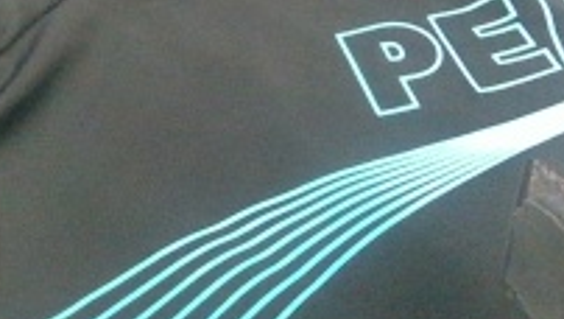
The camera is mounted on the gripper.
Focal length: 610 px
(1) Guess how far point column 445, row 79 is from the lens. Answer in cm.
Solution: 21.4 centimeters
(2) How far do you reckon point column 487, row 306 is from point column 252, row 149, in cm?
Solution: 7.9 centimeters
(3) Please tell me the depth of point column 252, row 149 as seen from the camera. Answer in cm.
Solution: 19.3 centimeters
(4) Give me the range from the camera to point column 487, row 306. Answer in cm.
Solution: 17.1 centimeters
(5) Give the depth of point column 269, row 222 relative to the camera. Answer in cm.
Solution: 17.9 centimeters
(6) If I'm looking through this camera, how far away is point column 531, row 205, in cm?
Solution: 9.4 centimeters
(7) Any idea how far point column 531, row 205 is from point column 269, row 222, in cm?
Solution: 9.5 centimeters
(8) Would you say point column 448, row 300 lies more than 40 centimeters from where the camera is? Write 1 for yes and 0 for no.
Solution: 0
